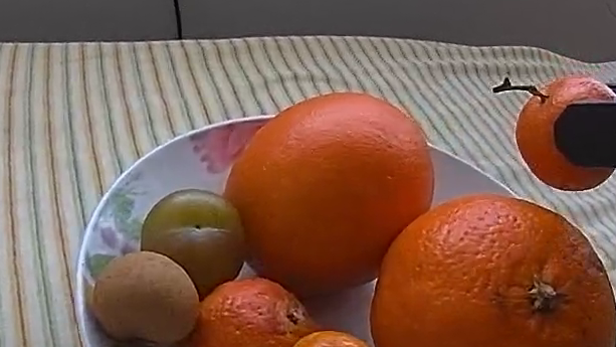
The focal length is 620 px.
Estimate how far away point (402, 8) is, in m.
0.554
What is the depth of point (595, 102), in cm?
15.9
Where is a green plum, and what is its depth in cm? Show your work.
Pixel: (190, 226)
Edges: (158, 202), (240, 271)
Size in pixels = √((240 - 158)² + (271 - 202)²) = 107 px
Physical size ≈ 3.2 cm
Depth = focal length × physical size / size in pixels = 620 × 3.2 / 107 = 18.5 cm
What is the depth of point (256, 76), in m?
0.326
